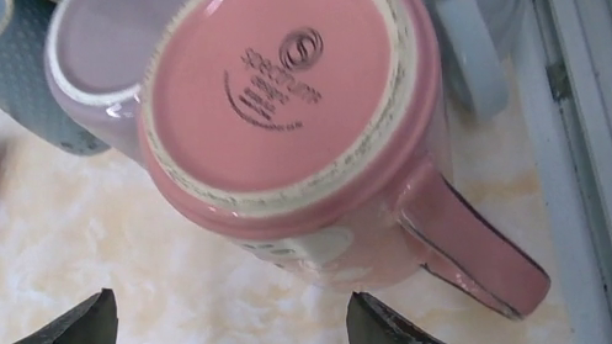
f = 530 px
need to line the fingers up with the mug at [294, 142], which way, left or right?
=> Right.
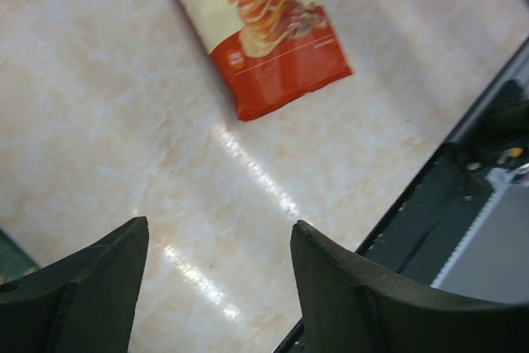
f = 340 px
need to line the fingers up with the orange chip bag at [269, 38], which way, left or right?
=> Right.
